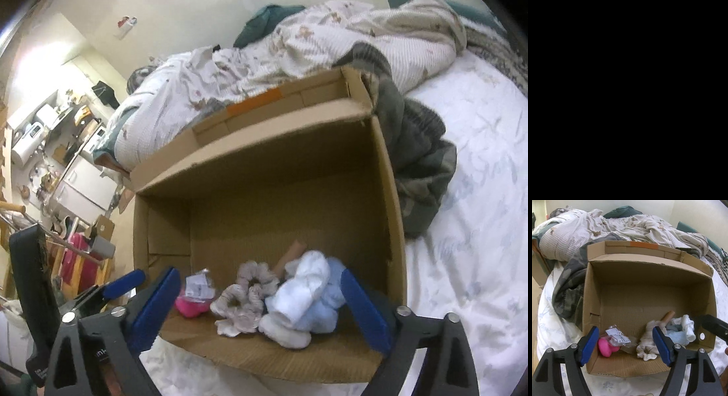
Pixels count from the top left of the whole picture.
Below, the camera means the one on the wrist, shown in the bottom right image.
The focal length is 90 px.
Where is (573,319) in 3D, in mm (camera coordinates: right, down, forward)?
(-149, 56, 206)

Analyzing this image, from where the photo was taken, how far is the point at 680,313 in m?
0.24

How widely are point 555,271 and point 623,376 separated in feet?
1.49

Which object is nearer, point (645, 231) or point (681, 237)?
point (645, 231)

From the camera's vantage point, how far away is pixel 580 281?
0.23 meters

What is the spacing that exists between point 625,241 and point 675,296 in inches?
9.32

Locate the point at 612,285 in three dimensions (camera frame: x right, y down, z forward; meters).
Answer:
(-0.044, -0.033, 0.235)

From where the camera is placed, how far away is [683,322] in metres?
0.18

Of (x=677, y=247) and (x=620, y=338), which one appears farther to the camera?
(x=677, y=247)

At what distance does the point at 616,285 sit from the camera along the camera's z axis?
0.24m

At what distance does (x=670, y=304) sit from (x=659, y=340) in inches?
7.01

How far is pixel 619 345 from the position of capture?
17.2cm

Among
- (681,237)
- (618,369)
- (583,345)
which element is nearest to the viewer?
(583,345)

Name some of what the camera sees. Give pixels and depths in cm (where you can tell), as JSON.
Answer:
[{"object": "smooth pink toy", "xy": [606, 348], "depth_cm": 15.9}, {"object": "crinkled clear plastic bag", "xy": [618, 337]}, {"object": "cardboard box", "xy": [657, 284], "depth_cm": 24.1}]

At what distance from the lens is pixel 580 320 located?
19.8 cm

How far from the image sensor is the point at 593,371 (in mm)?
102

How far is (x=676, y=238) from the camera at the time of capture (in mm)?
396

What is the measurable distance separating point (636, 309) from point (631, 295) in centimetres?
3.8
